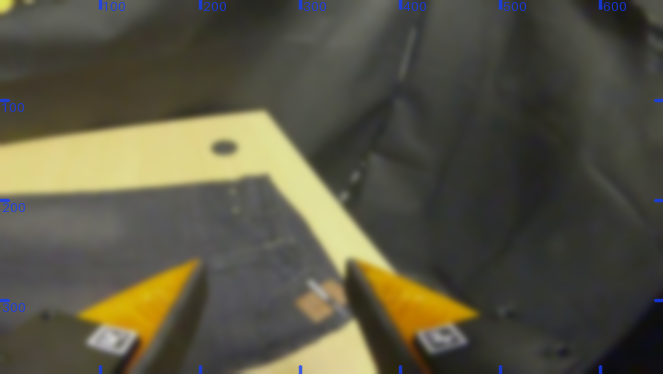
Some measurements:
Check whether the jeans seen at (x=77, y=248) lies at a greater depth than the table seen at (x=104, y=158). No.
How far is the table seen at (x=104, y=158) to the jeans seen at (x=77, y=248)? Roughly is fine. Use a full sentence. In the real scene, the table seen at (x=104, y=158) and the jeans seen at (x=77, y=248) are separated by 245 millimeters, point to point.
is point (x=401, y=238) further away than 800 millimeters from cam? Yes.
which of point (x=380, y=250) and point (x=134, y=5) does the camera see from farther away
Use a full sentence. Out of point (x=380, y=250) and point (x=134, y=5), the one further from the camera is point (x=380, y=250).
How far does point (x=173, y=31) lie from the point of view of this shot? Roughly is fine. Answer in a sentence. The distance from the camera to point (x=173, y=31) comes out to 428 millimeters.
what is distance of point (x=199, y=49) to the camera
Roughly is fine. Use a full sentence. From the viewpoint of this photo, point (x=199, y=49) is 490 millimeters away.
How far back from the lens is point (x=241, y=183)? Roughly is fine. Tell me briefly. Point (x=241, y=183) sits 459 millimeters from the camera.
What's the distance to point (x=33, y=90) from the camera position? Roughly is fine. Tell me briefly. Along the camera's viewing axis, point (x=33, y=90) is 322 millimeters out.
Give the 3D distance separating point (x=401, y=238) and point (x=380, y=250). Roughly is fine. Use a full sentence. The segment joining point (x=401, y=238) and point (x=380, y=250) has a length of 119 millimeters.
